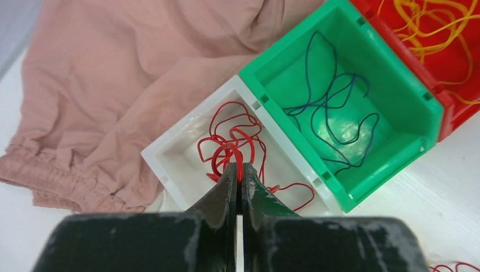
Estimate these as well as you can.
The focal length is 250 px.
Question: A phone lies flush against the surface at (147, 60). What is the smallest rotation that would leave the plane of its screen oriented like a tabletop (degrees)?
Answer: Approximately 20°

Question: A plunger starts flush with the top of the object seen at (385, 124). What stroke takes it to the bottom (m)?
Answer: Approximately 0.075m

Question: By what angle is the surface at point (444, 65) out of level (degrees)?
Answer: Approximately 1°

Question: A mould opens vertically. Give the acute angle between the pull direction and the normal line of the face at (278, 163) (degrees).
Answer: Approximately 4°

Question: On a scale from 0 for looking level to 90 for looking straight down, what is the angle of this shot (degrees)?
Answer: Approximately 83°

